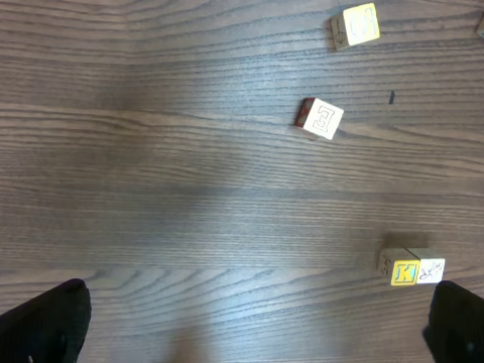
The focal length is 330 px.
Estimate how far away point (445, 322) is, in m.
0.086
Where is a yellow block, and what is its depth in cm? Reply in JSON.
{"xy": [405, 267], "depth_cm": 35.2}
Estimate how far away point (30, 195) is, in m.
0.308
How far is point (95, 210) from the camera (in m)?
0.320
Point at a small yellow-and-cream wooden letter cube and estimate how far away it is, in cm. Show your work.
Location: (356, 26)
Endpoints: (332, 32), (377, 20)
Size in pixels = √((377 − 332)² + (32 − 20)²) = 47 px
True size ≈ 4.0 cm
Distance from the camera = focal length × true size / size in pixels = 330 × 4.0 / 47 = 28.1 cm
